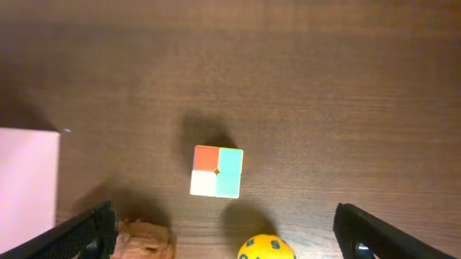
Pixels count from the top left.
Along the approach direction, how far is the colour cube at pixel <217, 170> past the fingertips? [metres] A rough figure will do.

0.13 m

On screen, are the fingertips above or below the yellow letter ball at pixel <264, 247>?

above

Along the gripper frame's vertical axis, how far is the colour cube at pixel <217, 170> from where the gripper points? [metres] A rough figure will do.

down: 0.07 m

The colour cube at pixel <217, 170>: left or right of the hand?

left

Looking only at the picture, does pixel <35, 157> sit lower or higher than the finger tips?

higher

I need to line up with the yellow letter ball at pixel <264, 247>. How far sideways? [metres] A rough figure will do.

right: 0.04 m

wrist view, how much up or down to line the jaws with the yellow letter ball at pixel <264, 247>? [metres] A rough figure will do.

down: 0.14 m

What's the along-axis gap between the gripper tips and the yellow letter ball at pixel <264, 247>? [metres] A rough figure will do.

0.09 m

